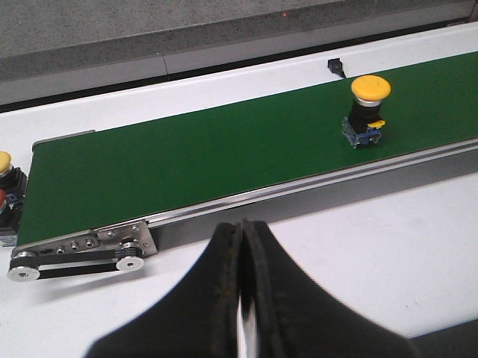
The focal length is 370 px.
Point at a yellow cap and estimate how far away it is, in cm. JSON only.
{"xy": [369, 87], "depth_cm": 37.7}
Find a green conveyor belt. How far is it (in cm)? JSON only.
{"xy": [103, 178], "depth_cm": 41.4}
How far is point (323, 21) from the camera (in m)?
0.633
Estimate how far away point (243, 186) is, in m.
0.391
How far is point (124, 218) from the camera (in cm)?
37.4
